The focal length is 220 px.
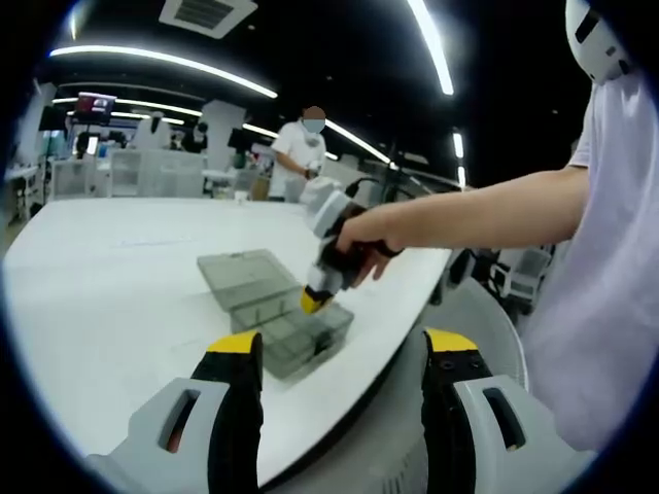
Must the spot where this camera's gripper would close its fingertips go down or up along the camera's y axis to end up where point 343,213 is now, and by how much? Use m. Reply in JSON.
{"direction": "up", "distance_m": 0.084}

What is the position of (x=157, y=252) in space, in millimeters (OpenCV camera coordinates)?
(-437, 31, 397)

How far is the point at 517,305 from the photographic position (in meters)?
1.58

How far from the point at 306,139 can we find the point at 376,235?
166.2cm

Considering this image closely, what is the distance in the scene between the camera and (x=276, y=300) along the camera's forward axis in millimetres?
341

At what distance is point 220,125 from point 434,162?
5.48 meters

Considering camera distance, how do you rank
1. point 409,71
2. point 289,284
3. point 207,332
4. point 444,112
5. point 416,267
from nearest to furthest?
1. point 207,332
2. point 289,284
3. point 416,267
4. point 409,71
5. point 444,112

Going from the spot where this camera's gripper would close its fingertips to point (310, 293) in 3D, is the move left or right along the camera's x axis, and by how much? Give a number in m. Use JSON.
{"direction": "left", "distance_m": 0.035}

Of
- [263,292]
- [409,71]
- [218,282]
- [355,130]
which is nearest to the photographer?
[218,282]

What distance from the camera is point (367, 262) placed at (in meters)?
0.31

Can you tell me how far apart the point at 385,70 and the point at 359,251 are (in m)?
3.43

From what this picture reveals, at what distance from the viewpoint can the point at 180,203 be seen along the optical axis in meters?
0.87

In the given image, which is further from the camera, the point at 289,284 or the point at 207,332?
the point at 289,284

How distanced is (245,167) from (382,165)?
3.39m

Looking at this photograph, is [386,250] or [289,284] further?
[289,284]

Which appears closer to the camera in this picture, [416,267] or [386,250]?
[386,250]

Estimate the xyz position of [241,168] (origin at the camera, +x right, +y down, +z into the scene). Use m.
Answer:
(-1.667, -1.244, 3.411)

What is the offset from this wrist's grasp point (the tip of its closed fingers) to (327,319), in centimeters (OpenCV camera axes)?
(-1.4, 8.7, 23.7)

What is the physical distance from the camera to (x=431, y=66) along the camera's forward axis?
2.04 meters

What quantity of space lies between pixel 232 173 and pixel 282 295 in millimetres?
3238

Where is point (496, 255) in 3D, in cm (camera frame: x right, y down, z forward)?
(195.8, 19.4, 217.7)

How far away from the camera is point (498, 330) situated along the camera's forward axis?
7.35 inches

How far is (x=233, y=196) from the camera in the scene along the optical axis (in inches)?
107.11

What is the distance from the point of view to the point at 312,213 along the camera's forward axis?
0.30m

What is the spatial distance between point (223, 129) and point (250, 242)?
5312mm

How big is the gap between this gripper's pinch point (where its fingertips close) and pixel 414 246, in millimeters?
160

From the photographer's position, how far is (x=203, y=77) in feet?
10.19
